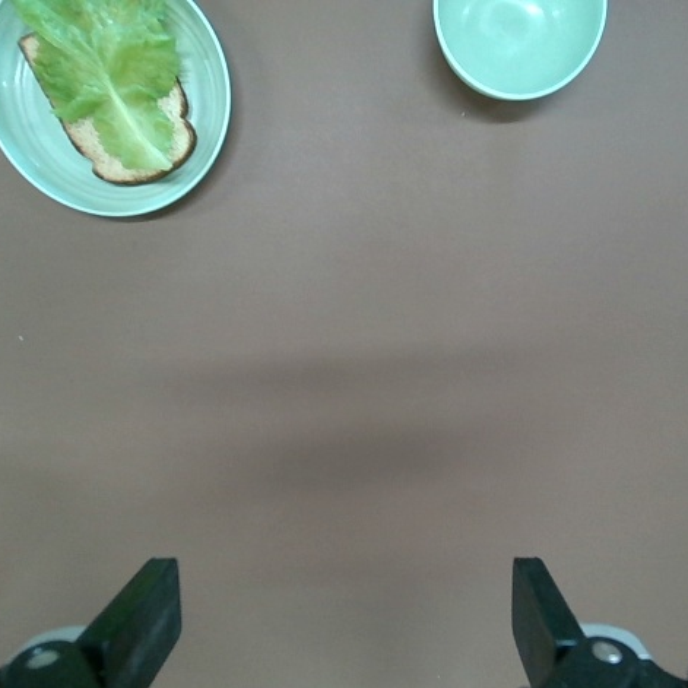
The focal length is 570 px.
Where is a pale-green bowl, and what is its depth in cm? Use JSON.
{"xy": [513, 50], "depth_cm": 47.7}
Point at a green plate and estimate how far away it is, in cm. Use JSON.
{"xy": [29, 135], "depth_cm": 47.3}
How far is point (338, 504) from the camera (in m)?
0.57
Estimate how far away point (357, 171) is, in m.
0.50
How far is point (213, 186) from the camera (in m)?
0.50
